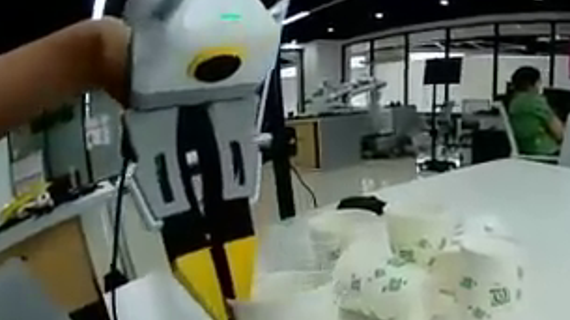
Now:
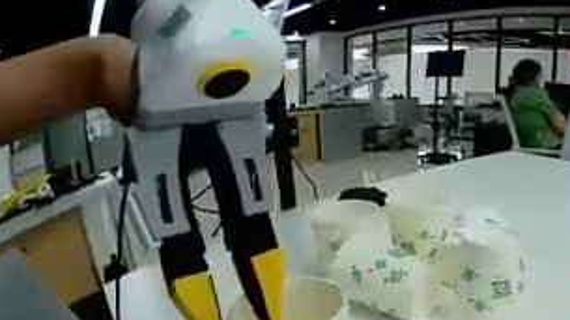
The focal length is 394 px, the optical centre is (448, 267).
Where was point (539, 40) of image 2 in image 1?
[536, 46]
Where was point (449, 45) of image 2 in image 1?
[446, 53]
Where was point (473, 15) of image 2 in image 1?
[470, 22]
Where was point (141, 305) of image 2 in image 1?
[139, 312]
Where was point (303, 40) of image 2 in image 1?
[301, 48]
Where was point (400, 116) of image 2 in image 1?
[398, 124]
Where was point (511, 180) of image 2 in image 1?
[509, 187]
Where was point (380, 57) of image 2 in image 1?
[377, 64]
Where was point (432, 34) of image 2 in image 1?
[430, 41]
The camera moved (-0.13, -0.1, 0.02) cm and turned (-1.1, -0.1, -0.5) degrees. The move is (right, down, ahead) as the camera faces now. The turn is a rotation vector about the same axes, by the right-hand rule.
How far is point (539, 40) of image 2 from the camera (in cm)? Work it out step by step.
In image 1: (536, 46)
Lens distortion: too large to triangulate
Depth by eye ≈ 397.9 cm
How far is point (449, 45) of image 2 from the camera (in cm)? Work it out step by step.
In image 1: (446, 53)
Lens distortion: too large to triangulate
Depth by eye ≈ 417.8 cm
